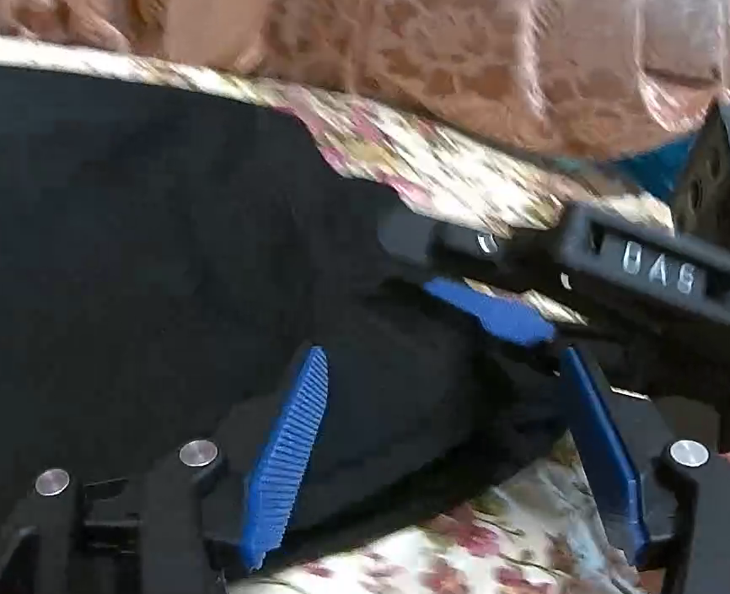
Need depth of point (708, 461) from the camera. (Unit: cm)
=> About 6.6 centimetres from the camera.
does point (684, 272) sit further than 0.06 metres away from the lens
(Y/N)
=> Y
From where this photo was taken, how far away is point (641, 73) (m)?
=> Somewhere near 0.562 metres.
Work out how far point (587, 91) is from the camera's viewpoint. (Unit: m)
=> 0.619 metres.
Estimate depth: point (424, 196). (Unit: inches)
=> 19.5 inches from the camera.
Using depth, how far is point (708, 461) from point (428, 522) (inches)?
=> approx 5.8 inches
